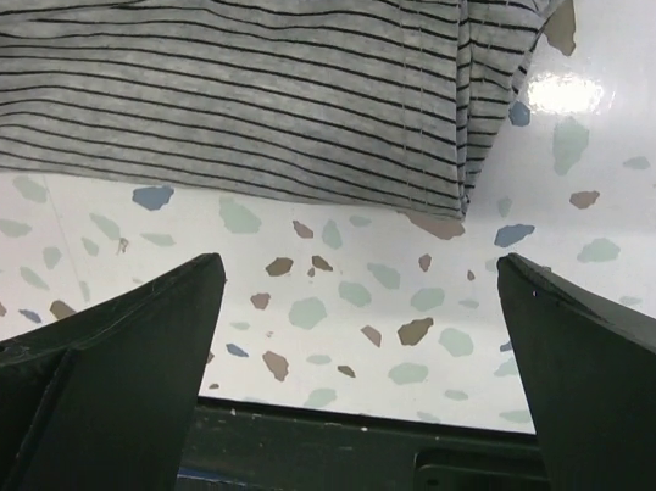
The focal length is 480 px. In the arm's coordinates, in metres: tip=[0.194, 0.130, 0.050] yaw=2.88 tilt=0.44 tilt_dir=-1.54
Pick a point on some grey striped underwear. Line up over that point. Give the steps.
Grey striped underwear: pixel (334, 55)
Where the gripper would land: (371, 208)
Gap right in the picture: about -0.012 m
Gap up in the picture: about 0.057 m
Picture right, in the arm's axes = (cos(yaw), sin(yaw)) = (cos(2.88), sin(2.88)) = (-0.966, 0.259)
Picture up, in the arm's axes = (-sin(yaw), cos(yaw)) = (-0.259, -0.966)
Move = gap right * picture right + gap up * picture up = -0.012 * (-0.966, 0.259) + 0.057 * (-0.259, -0.966) = (-0.003, -0.058) m
Goal = tip + move = (0.194, 0.130) + (-0.003, -0.058) = (0.191, 0.072) m
Distance to move = sqrt((-0.003)^2 + (-0.058)^2) = 0.058 m
Lined up before moving (within 0.02 m)? 0.058 >= 0.02, so no
